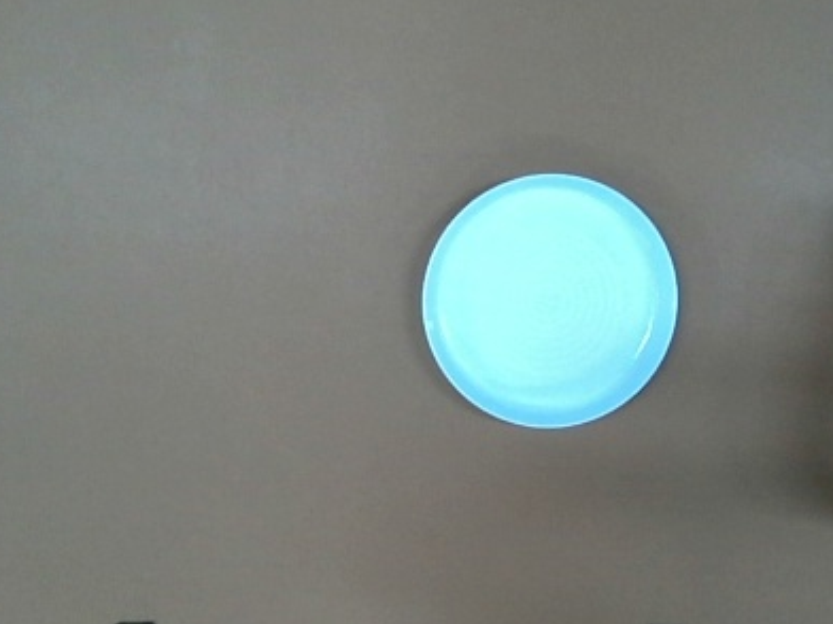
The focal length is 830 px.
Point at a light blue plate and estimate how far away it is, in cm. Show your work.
Pixel: (553, 279)
Opposite edges: (423, 301), (676, 301)
Size in pixels = 676 − 423 = 253 px
Real size ≈ 18.5 cm
Depth = focal length × real size / size in pixels = 830 × 18.5 / 253 = 60.7 cm
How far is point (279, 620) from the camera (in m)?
0.658
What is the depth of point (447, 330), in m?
0.614
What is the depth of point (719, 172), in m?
0.606
